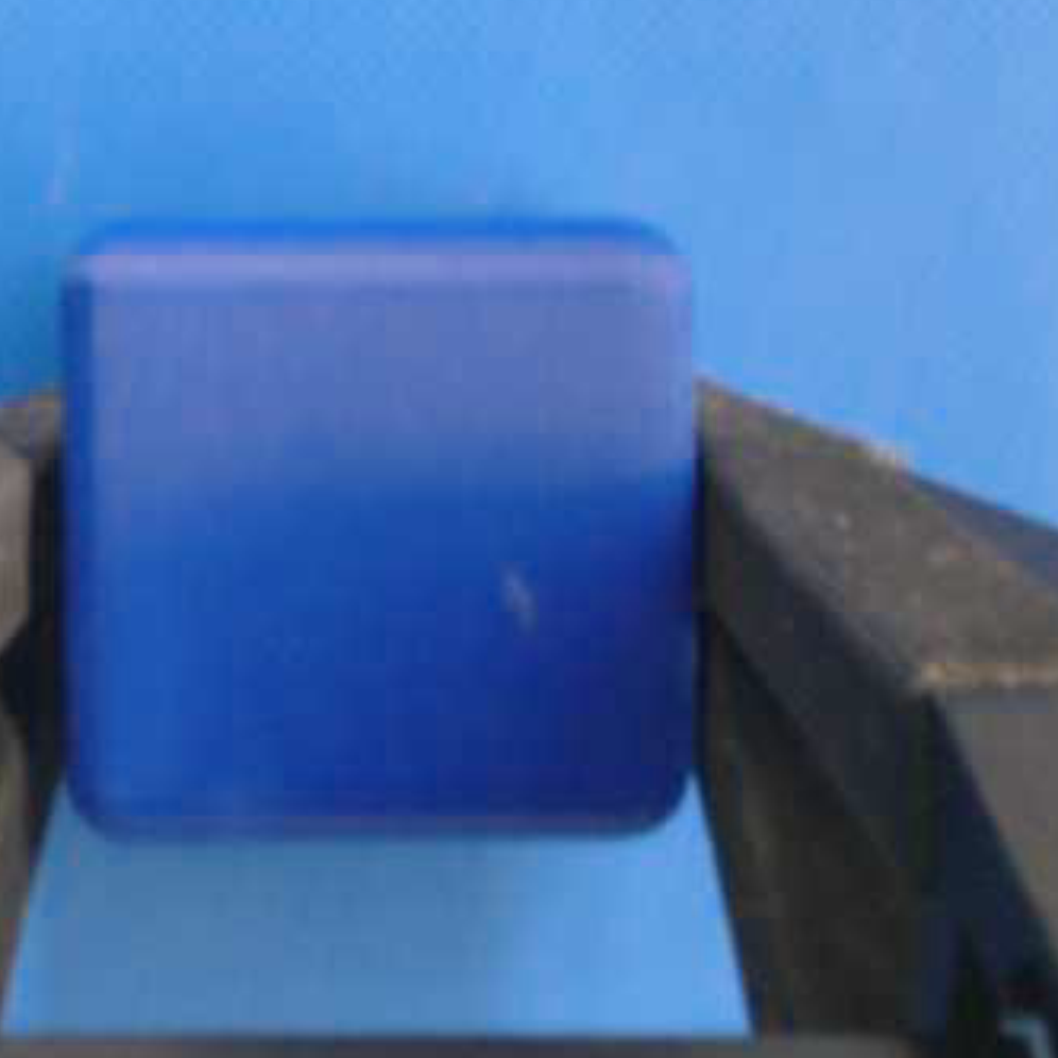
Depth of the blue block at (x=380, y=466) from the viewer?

Close to 13 cm.

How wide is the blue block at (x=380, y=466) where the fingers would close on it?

About 4 cm across.

